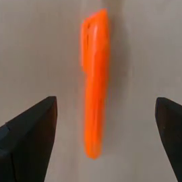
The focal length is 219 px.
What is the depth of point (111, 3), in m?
0.131
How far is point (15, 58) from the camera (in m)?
0.124
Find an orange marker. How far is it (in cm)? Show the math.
Location: (94, 81)
Edges: (94, 12), (94, 158)
Size in pixels = 158 - 12 = 146 px
Physical size ≈ 9.1 cm
Distance from the camera = focal length * physical size / size in pixels = 219 * 9.1 / 146 = 13.6 cm
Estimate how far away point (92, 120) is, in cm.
13.1
